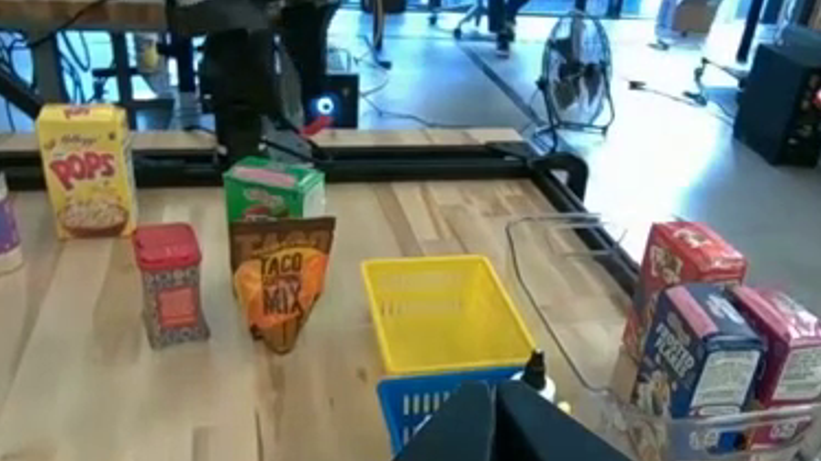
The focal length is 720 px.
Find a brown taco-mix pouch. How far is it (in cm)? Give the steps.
Pixel: (279, 249)
Edges: (235, 287), (323, 284)
Span in pixels = √((323 − 235)² + (287 − 284)²) = 88 px
Actual span ≈ 6.8 cm
Distance = focal length × actual span / span in pixels = 720 × 6.8 / 88 = 55.6 cm
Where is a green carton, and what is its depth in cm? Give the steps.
Pixel: (275, 189)
Edges: (225, 189), (323, 189)
Span in pixels = 323 − 225 = 98 px
Actual span ≈ 8.1 cm
Distance = focal length × actual span / span in pixels = 720 × 8.1 / 98 = 59.5 cm
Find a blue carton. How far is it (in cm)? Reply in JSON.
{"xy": [703, 347], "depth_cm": 42.1}
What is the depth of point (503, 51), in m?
4.257
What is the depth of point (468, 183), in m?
0.905
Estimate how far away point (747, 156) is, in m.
3.412
